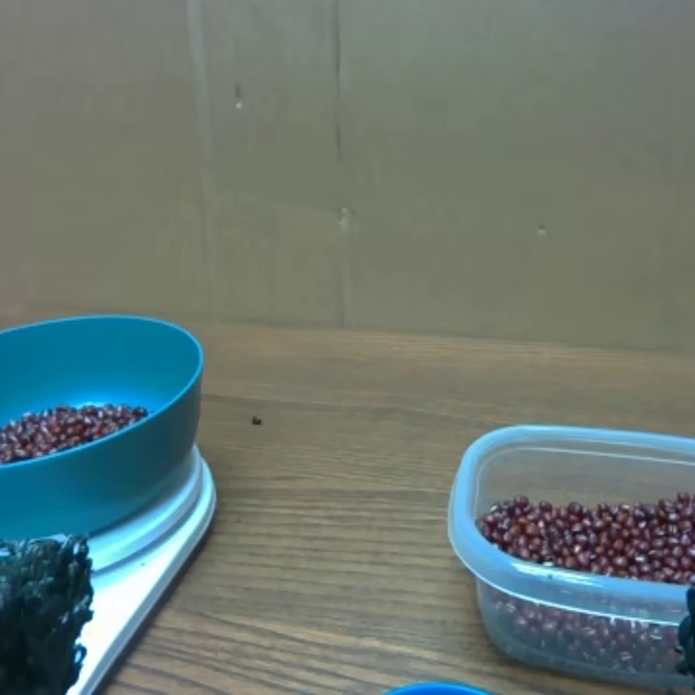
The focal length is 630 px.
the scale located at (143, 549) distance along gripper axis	18 centimeters
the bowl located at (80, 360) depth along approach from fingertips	29 centimeters
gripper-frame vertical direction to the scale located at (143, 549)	down
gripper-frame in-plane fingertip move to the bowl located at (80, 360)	left 21 centimeters / down 11 centimeters
